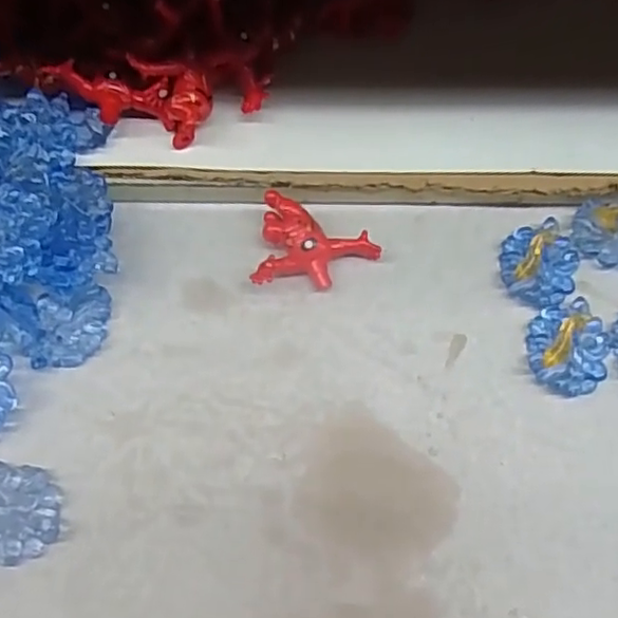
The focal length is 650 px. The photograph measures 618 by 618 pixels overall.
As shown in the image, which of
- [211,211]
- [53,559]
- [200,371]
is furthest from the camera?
[211,211]

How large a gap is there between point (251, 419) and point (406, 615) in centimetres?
8.2

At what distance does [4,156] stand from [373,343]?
0.154 meters

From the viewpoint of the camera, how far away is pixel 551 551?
0.219 metres

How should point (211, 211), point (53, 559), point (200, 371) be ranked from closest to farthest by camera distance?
point (53, 559) < point (200, 371) < point (211, 211)

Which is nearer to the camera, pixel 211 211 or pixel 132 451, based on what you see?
pixel 132 451

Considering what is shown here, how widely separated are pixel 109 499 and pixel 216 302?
81 mm

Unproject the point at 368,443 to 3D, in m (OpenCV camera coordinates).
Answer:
(0.021, 0.048, 0.232)

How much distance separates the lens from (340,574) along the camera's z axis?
0.707 ft

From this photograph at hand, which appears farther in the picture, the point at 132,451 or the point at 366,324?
the point at 366,324

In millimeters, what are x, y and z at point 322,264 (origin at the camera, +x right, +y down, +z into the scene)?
(5, -17, 254)

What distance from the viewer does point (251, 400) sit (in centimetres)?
23.8

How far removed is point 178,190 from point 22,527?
0.444ft

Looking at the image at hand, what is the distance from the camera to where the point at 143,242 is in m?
0.266

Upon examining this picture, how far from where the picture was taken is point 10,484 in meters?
0.220

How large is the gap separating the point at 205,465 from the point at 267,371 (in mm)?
41

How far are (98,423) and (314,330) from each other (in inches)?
3.37

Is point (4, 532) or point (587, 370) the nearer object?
point (4, 532)

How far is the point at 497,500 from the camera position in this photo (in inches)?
8.88

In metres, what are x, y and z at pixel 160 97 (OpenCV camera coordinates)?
(-0.058, -0.082, 0.252)

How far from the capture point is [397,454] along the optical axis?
23.1cm

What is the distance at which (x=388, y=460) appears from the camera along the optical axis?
0.754ft

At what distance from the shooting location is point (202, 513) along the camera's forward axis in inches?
8.72
